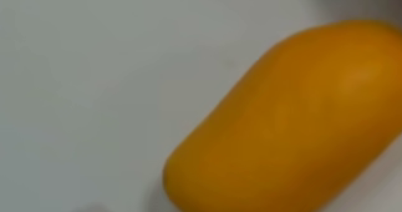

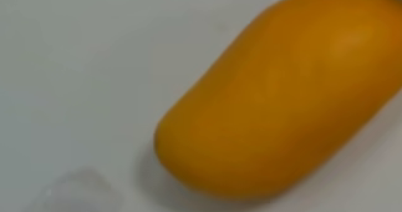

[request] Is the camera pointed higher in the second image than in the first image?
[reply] no
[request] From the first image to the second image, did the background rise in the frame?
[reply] yes
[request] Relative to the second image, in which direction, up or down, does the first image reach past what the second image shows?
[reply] up
